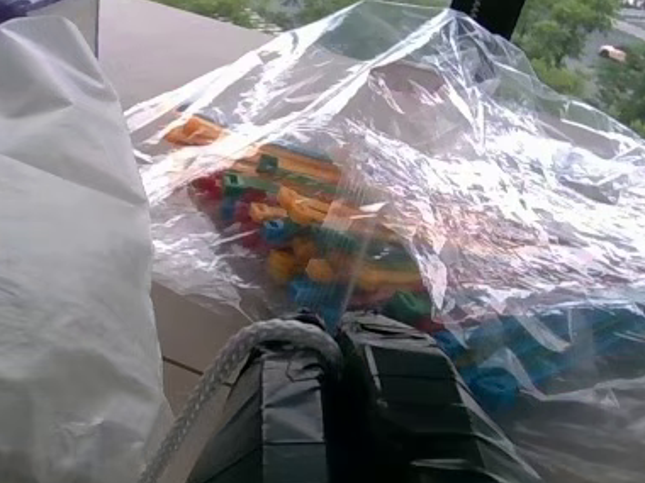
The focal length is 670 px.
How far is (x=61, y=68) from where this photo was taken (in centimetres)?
22.1

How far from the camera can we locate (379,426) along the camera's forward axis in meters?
0.07

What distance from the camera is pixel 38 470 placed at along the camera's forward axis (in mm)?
86

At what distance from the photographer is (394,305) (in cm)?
19.1

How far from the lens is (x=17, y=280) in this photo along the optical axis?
114 millimetres

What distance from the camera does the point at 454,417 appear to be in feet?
0.22

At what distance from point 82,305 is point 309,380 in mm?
61

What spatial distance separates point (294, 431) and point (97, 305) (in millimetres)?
69

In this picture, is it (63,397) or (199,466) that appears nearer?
(199,466)

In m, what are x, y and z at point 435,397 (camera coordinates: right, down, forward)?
(0.012, 0.016, 0.070)

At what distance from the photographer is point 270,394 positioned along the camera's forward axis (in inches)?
2.78

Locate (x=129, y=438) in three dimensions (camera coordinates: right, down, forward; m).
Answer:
(-0.029, 0.030, 0.098)

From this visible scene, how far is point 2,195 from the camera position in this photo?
0.14 meters

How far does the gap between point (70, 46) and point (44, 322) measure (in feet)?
0.51

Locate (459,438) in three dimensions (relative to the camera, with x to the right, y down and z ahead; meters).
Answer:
(0.013, 0.019, 0.065)

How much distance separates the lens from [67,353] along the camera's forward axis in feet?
0.34

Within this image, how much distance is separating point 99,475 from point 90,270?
0.05 m

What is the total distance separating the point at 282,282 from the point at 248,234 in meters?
0.02
